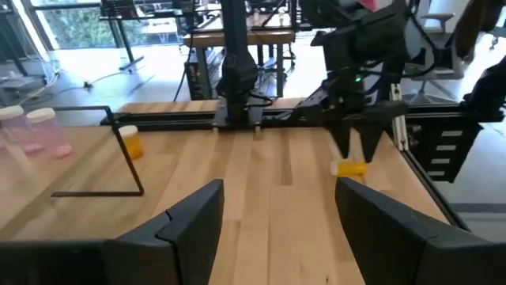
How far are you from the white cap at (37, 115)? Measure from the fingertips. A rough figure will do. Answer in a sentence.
The straight-line distance between the gripper tips and the white cap at (37, 115) is 33 cm.
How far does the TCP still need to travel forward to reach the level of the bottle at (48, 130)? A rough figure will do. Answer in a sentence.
The axial distance from the jaws to the bottle at (48, 130) is 20 cm.
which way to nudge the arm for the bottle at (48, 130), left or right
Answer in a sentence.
To bring the tool in line with the bottle at (48, 130), nudge it left.
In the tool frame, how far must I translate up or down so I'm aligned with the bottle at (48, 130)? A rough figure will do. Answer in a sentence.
The TCP, moving up or down in the gripper's own frame to center on the bottle at (48, 130), needs to go 3 cm down.
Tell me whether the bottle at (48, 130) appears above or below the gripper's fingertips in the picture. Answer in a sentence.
In the picture, the bottle at (48, 130) is above the gripper's fingertips.
